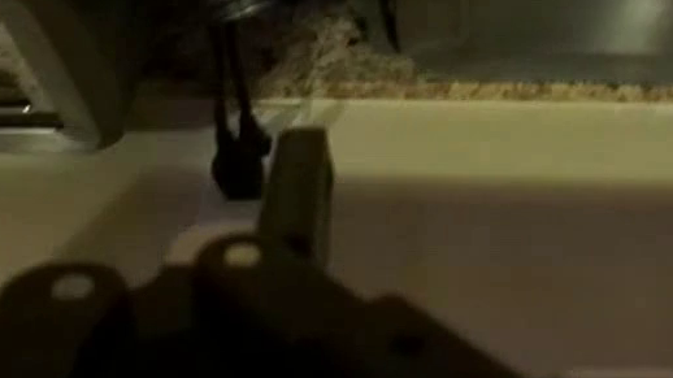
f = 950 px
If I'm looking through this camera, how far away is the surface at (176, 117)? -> Approximately 0.749 meters
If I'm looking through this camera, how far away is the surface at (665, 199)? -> Approximately 0.656 meters
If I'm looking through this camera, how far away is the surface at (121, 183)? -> Approximately 0.721 meters
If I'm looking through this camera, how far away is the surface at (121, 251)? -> Approximately 0.689 meters
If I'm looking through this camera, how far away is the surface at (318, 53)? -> Approximately 0.736 meters
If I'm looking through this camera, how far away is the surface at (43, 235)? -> Approximately 0.703 meters
